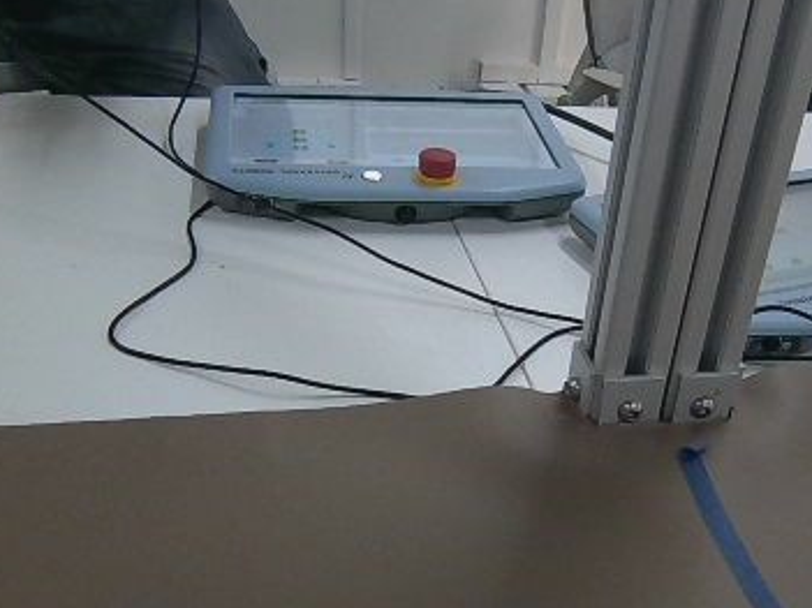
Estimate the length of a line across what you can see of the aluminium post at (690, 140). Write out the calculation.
Real span: about 6.4 cm
Edge pixels: (618, 127), (791, 159)
Apparent span = sqrt((791 - 618)^2 + (159 - 127)^2) = 176 px
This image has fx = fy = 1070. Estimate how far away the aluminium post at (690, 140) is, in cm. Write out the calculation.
Distance from the camera = focal length * real span / apparent span = 1070 * 6.4 / 176 = 38.9 cm
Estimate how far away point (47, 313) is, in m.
0.670
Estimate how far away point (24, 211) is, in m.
0.778
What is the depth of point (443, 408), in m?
0.447
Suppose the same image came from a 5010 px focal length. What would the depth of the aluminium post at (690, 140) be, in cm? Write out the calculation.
Distance from the camera = focal length * real span / apparent span = 5010 * 6.4 / 176 = 182.2 cm
